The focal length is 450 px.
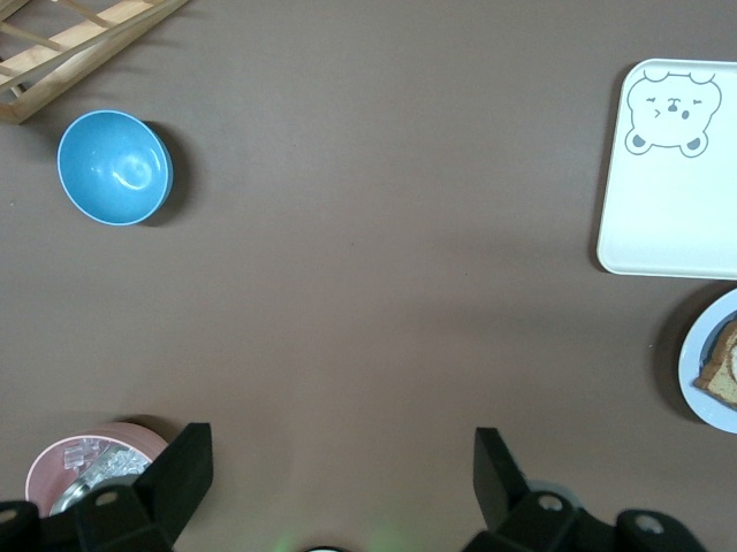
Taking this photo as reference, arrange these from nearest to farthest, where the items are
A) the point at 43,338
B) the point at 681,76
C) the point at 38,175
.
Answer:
1. the point at 681,76
2. the point at 38,175
3. the point at 43,338

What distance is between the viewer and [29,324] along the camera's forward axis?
2.052 feet

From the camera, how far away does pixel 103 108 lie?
566 mm

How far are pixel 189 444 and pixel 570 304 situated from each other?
0.577 m

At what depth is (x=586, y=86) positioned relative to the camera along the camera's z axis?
1.811 feet

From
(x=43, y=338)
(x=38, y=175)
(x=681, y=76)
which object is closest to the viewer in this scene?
(x=681, y=76)

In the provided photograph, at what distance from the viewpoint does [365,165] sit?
57.5 centimetres

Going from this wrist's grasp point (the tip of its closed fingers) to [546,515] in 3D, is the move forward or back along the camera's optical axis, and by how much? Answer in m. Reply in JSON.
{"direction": "back", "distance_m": 0.063}

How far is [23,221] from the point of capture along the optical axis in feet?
1.955

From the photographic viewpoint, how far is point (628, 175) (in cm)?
57.3

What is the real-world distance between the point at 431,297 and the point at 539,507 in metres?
0.508

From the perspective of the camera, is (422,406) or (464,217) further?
(422,406)

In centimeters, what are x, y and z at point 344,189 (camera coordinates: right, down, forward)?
(-3.5, -12.0, 58.1)

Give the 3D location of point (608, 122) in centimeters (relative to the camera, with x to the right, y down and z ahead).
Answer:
(29.9, -20.1, 56.0)

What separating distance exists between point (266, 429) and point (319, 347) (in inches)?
5.94

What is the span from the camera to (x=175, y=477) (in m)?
0.123

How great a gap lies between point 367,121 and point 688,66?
39.9cm

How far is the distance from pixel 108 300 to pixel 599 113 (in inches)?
27.45

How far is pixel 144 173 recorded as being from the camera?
22.49 inches

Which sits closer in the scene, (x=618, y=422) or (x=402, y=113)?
(x=402, y=113)

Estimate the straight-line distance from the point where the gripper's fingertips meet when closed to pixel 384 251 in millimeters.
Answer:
446

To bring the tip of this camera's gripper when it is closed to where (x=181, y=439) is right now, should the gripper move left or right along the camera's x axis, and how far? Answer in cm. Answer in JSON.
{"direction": "left", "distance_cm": 4.8}

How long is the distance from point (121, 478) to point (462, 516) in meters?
0.496

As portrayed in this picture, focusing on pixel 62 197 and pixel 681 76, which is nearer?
pixel 681 76

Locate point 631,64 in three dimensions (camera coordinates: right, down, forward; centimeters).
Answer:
(32.0, -26.7, 54.6)

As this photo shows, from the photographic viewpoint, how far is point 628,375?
629mm

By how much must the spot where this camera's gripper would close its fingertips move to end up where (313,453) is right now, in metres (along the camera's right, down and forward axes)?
(-0.076, 0.194, 0.495)
